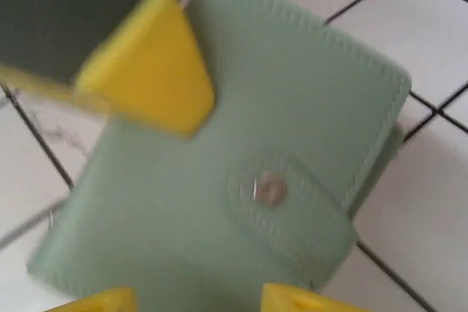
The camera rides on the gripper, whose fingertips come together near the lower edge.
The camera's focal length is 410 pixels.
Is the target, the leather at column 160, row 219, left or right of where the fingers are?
left
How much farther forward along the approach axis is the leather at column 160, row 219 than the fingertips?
I'd say 2.6 centimeters.
